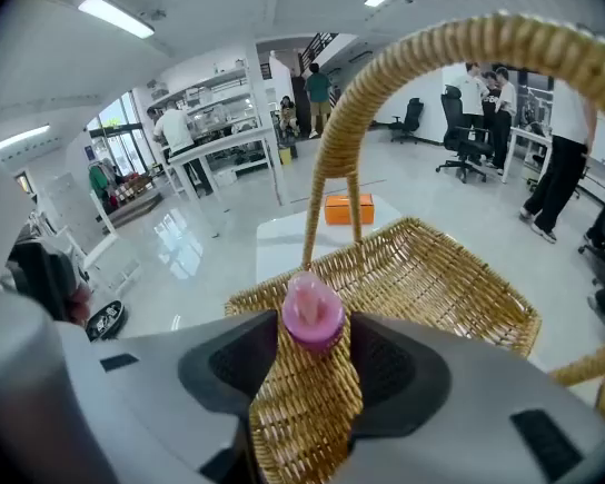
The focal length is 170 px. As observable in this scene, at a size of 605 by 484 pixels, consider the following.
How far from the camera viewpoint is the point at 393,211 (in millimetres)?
534

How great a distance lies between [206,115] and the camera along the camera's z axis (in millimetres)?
2097

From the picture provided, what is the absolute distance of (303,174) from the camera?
235.4 centimetres

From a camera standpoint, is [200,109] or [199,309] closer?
[199,309]

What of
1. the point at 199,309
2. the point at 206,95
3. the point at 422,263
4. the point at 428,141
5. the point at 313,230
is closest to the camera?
the point at 313,230

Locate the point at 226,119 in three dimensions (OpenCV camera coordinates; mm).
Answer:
(-1311, -2025, 2280)

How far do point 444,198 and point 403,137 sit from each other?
125.93 inches

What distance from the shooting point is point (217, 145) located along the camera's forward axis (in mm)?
1007

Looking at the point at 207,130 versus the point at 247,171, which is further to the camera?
the point at 247,171

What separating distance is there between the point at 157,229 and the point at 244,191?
140.0cm

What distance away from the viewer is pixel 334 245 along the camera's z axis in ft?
1.560

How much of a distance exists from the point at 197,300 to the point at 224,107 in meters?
2.885

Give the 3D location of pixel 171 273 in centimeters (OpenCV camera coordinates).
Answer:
(-111.8, 27.7, 123.5)

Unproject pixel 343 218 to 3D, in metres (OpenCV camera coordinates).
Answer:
(0.130, -0.075, 0.520)

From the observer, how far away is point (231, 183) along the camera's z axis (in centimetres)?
277.5

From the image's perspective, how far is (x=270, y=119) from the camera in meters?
2.808

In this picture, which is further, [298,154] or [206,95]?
[298,154]

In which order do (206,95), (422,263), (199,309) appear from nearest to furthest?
(422,263)
(199,309)
(206,95)

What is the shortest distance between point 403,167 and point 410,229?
8.083ft

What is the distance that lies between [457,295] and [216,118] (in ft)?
10.768

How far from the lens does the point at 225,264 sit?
1.198 metres

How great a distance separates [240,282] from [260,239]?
610 millimetres

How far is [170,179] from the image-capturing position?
293.5cm
